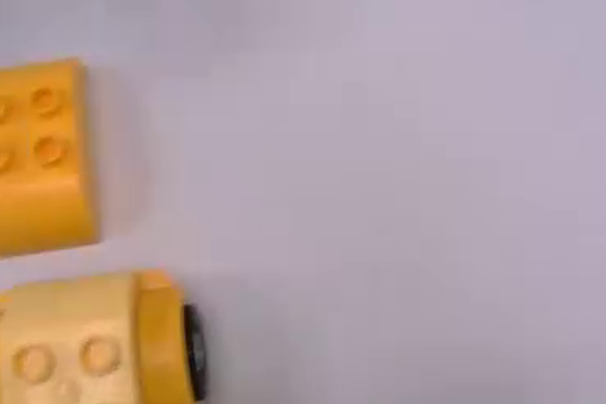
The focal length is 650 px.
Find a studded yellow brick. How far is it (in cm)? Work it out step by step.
Pixel: (30, 148)
Endpoints: (23, 66), (38, 250)
Span in the image = √((38 - 23)² + (250 - 66)²) = 185 px
Physical span ≈ 5.7 cm
Distance = focal length · physical span / span in the image = 650 · 5.7 / 185 = 20.0 cm
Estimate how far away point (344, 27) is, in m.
0.225
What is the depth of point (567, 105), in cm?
21.7
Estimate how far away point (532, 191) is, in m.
0.208
